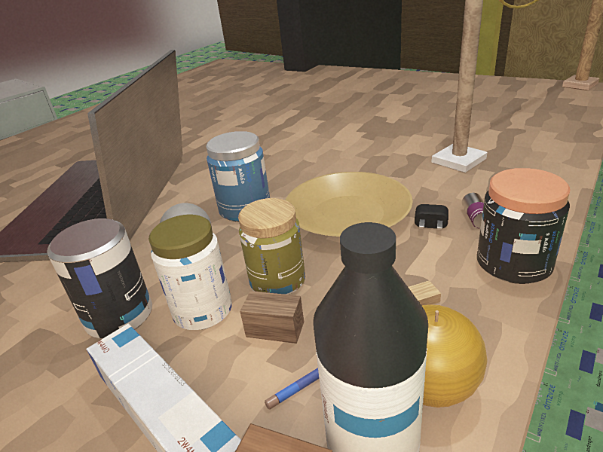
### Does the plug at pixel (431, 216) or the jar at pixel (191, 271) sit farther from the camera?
the plug

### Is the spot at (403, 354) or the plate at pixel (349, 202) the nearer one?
the spot at (403, 354)

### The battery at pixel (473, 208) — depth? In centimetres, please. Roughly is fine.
about 59 centimeters

